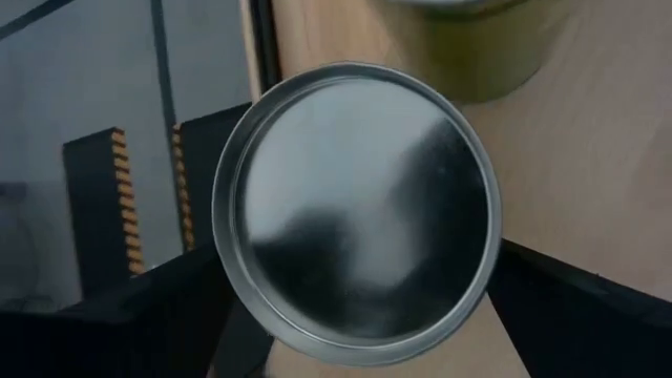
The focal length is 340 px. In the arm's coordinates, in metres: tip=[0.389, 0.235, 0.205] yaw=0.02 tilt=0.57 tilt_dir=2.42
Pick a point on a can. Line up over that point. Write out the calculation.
Can: at (391, 293)
Going straight down, the gripper lands at: (369, 251)
Error right in the picture ≈ 0.015 m
Error up in the picture ≈ -0.006 m
Picture right, in the arm's axes = (cos(yaw), sin(yaw)) = (cos(0.02), sin(0.02)) = (1.000, 0.020)
Picture up, in the arm's axes = (-sin(yaw), cos(yaw)) = (-0.020, 1.000)
Move = error right * picture right + error up * picture up = 0.015 * (1.000, 0.020) + (-0.006) * (-0.020, 1.000) = (0.015, -0.006) m
New position = tip + move = (0.389, 0.235) + (0.015, -0.006) = (0.404, 0.229) m
Distance to move = sqrt(0.015^2 + (-0.006)^2) = 0.016 m
Lined up before the move (within 0.02 m)? 0.016 < 0.02, so yes
